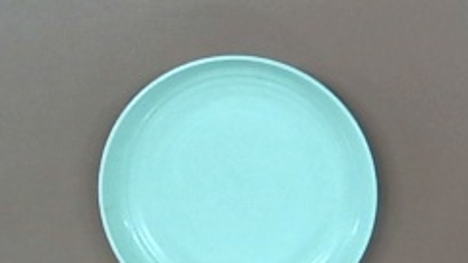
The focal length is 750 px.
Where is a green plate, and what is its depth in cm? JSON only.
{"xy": [238, 194], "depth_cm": 55.3}
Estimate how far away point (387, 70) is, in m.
0.539
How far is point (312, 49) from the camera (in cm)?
53.7
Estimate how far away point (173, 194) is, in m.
0.552
